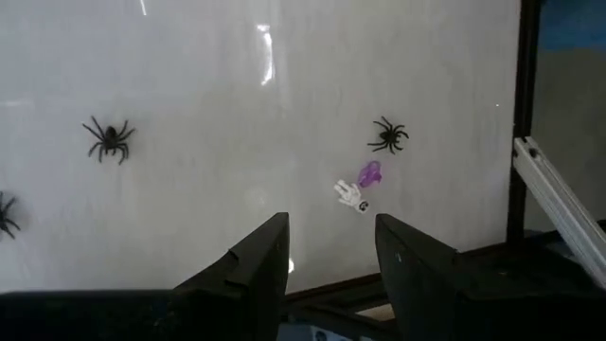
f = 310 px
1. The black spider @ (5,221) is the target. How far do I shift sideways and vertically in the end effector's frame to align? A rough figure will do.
It's 21 cm to the left and 4 cm down.
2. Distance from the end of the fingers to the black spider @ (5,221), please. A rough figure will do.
Around 23 cm, I'd say.
